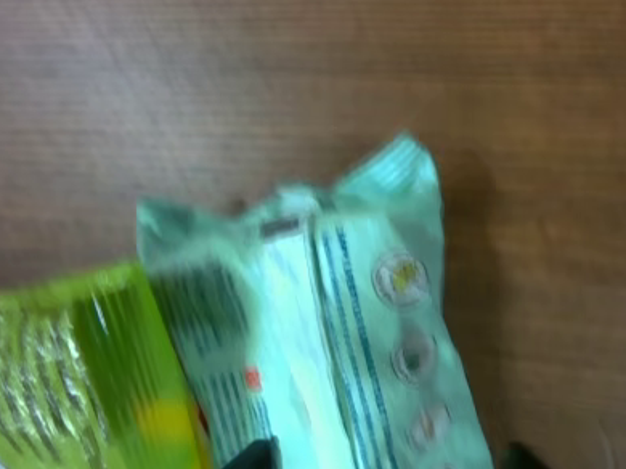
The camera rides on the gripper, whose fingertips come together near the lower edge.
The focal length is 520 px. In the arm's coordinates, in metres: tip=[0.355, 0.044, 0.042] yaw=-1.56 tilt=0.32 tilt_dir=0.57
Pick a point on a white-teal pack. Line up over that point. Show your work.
White-teal pack: pixel (352, 370)
Going straight down, the gripper lands at: (401, 425)
Error right in the picture ≈ -0.011 m
Error up in the picture ≈ 0.012 m
Picture right, in the arm's axes = (cos(yaw), sin(yaw)) = (cos(-1.56), sin(-1.56)) = (0.011, -1.000)
Picture up, in the arm's axes = (-sin(yaw), cos(yaw)) = (1.000, 0.011)
Move = error right × picture right + error up × picture up = -0.011 × (0.011, -1.000) + 0.012 × (1.000, 0.011) = (0.012, 0.011) m
New position = tip + move = (0.355, 0.044) + (0.012, 0.011) = (0.367, 0.055) m
Length of the move = √(0.012² + 0.011²) = 0.016 m
Lined up to begin with (within 0.02 m)? 0.016 < 0.02, so yes
